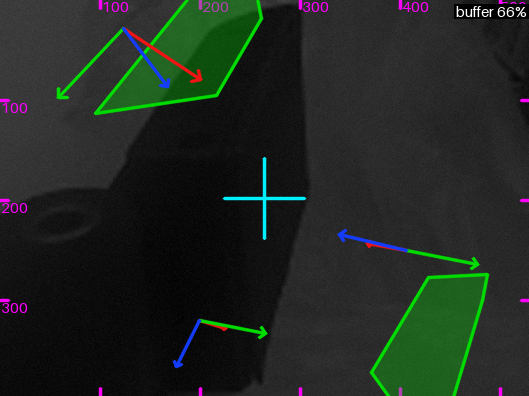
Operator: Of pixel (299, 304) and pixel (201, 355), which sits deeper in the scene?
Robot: pixel (299, 304)
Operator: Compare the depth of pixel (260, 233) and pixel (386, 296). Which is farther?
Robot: pixel (386, 296)
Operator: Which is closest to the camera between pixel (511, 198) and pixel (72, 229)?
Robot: pixel (72, 229)
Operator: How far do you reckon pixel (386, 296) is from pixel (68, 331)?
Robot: 0.12m
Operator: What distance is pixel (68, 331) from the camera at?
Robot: 0.07m
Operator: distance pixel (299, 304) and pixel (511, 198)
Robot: 0.05m
